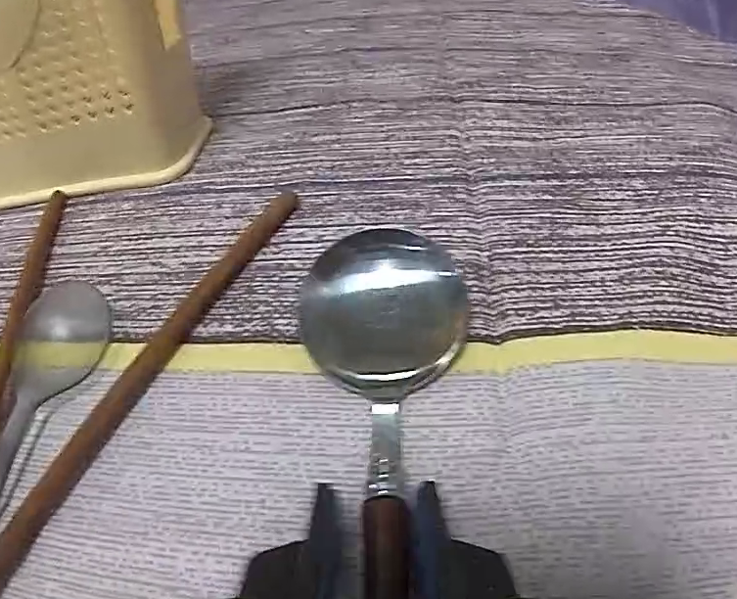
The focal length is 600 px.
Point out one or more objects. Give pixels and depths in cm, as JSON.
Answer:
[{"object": "round-bowled metal spoon", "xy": [383, 308], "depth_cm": 15.7}, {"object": "cloth-covered round tabletop", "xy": [618, 500], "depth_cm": 12.2}]

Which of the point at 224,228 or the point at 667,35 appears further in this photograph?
the point at 667,35

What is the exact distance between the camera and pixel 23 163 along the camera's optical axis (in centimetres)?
24.4

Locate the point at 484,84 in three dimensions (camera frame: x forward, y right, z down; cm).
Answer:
(29.7, 6.0, -11.3)

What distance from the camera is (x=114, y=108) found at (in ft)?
0.74

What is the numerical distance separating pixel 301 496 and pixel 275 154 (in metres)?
0.17

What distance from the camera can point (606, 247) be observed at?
7.45 inches

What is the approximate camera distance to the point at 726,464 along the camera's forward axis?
0.406ft

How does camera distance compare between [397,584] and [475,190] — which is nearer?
[397,584]

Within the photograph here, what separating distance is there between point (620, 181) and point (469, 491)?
0.15 m

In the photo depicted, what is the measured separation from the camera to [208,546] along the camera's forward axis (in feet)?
0.41

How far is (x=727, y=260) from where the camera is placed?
7.14 inches

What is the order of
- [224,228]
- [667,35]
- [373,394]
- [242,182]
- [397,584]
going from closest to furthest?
[397,584], [373,394], [224,228], [242,182], [667,35]

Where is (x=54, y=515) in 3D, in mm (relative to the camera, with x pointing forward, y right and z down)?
(132, -81, 54)

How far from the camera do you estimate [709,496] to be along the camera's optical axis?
0.12 metres

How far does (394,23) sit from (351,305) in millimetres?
309

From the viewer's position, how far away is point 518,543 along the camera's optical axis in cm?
11.8

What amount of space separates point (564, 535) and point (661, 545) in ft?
0.07
